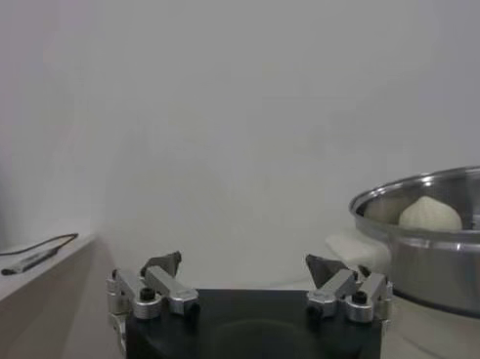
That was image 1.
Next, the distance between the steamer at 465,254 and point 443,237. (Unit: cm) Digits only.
1.9

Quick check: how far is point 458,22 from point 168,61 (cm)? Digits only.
57.9

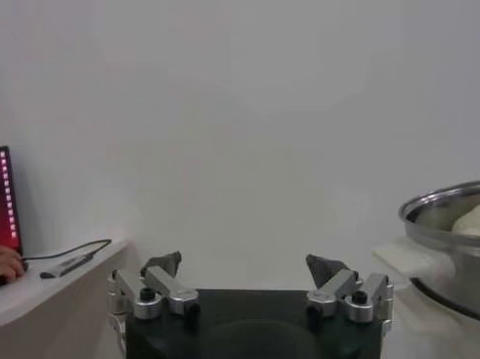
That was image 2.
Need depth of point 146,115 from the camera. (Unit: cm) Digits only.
67.1

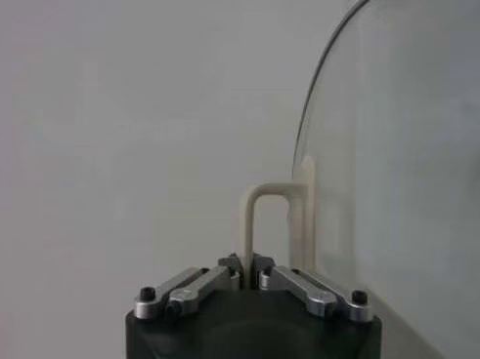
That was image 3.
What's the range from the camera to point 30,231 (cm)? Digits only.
55.1

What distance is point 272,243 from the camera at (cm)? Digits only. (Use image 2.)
67.0

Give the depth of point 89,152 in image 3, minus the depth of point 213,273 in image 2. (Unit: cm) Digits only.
-14.3

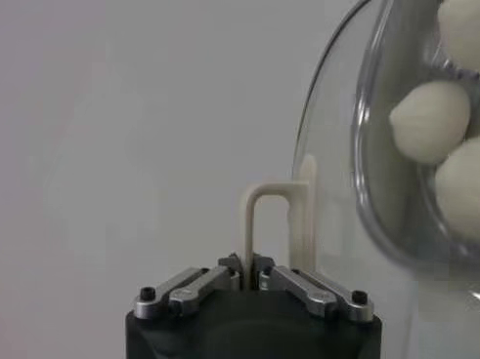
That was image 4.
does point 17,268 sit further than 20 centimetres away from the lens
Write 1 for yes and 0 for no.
1

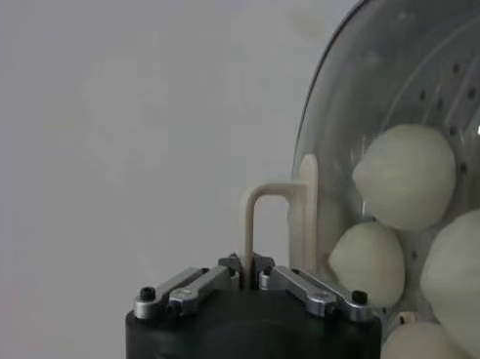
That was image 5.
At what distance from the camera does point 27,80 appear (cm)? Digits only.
49.9

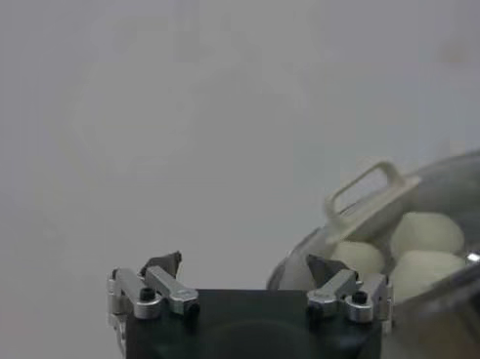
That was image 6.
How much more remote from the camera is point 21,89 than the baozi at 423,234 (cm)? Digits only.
20.9

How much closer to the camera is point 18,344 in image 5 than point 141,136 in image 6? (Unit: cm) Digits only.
17.3

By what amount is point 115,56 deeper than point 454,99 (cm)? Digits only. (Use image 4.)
24.2

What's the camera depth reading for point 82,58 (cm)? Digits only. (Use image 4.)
52.4

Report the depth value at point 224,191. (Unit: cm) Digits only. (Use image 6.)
64.6

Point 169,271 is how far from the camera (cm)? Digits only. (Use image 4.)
51.4

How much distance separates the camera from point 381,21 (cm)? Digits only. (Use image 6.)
69.6

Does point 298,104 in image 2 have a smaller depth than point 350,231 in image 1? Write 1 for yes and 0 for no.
0

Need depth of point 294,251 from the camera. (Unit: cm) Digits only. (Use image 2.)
66.7

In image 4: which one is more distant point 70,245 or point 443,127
point 70,245

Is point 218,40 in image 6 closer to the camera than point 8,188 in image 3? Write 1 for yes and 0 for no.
0

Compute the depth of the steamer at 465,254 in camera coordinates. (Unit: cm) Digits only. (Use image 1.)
25.3

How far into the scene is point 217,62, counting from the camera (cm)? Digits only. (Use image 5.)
53.0

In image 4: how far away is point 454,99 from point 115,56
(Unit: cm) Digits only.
47.9

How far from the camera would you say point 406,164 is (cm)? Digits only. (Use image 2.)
63.5

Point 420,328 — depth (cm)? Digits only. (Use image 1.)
29.9

